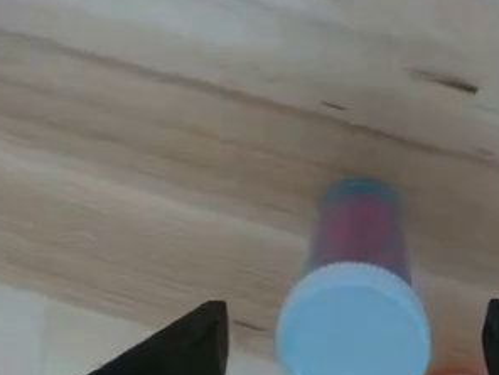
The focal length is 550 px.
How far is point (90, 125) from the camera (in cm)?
15.7
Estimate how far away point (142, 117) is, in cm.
15.4
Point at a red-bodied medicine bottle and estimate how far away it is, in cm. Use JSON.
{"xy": [353, 299], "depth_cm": 9.6}
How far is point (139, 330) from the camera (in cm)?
18.2
